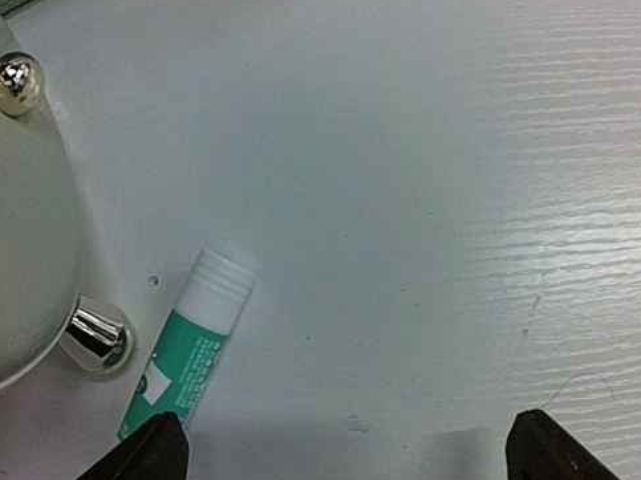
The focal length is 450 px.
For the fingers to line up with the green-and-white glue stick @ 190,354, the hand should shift 5 cm to the left.
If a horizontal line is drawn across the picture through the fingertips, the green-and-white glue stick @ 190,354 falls above it.
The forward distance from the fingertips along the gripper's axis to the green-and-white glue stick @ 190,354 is 3 cm.
